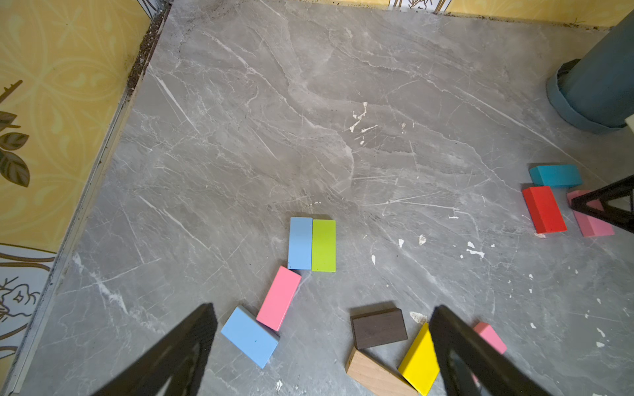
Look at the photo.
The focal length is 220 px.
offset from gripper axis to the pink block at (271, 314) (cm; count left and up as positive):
5.3, -14.2
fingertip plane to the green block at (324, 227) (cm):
17.3
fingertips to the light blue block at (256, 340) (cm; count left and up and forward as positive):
6.9, -15.9, 8.6
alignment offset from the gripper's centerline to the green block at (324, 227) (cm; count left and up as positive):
-0.8, -7.9
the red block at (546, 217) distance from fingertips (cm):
37.4
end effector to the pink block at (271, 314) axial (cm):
10.4
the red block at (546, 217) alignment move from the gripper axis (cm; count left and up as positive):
-31.1, -7.9
